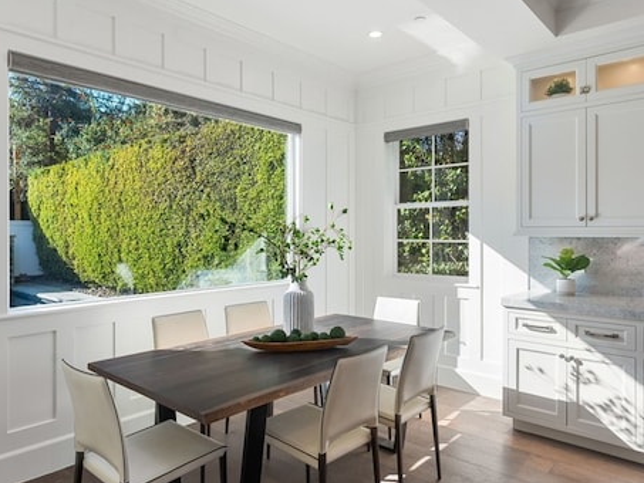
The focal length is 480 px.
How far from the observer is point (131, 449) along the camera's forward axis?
6.91ft

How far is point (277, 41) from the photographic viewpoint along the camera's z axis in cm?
400

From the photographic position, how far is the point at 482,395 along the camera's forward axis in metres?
4.24

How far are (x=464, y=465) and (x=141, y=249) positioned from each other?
2600 millimetres

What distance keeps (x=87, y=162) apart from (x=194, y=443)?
205cm

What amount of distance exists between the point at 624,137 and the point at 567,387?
1.68m

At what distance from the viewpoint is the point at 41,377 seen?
9.16 feet

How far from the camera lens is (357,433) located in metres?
2.35

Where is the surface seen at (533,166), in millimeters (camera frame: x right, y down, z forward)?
(1555, -549, 3603)

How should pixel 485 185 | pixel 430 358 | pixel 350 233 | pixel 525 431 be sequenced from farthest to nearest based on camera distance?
pixel 350 233, pixel 485 185, pixel 525 431, pixel 430 358

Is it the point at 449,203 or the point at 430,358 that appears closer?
the point at 430,358

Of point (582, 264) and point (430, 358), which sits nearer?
point (430, 358)

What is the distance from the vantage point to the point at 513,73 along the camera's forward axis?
4049mm

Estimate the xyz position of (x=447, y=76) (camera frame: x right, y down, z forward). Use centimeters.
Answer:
(113, -150, 440)

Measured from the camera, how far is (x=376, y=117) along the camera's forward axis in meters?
4.94

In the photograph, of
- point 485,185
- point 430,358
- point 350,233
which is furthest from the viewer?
point 350,233

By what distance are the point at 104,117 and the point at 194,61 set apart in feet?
2.59

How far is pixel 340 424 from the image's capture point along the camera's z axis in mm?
2169

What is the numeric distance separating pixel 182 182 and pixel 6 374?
1778mm

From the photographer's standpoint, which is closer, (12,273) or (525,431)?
(12,273)

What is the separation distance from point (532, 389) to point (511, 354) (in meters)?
0.26

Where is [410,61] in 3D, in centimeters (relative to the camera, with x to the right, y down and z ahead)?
(81, -166, 449)

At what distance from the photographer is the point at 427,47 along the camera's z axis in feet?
13.7
